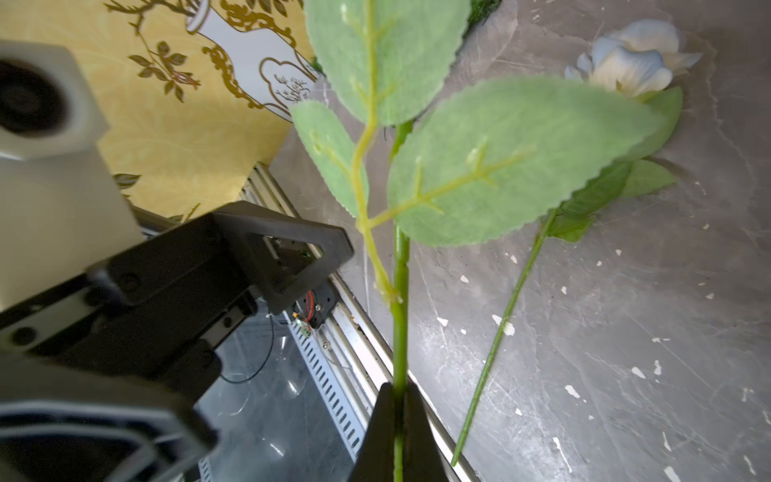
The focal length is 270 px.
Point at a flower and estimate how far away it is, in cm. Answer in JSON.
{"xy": [635, 61], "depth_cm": 21.6}
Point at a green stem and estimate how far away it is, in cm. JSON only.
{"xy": [491, 355], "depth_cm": 28.5}
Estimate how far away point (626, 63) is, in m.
0.22
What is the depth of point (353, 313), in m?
0.40
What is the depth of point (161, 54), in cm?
44.1
